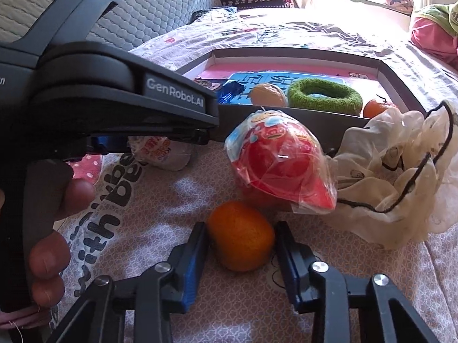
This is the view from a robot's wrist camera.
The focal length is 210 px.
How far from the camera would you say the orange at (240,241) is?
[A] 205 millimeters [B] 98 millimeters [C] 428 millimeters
[B]
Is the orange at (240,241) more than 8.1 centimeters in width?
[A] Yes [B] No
[B]
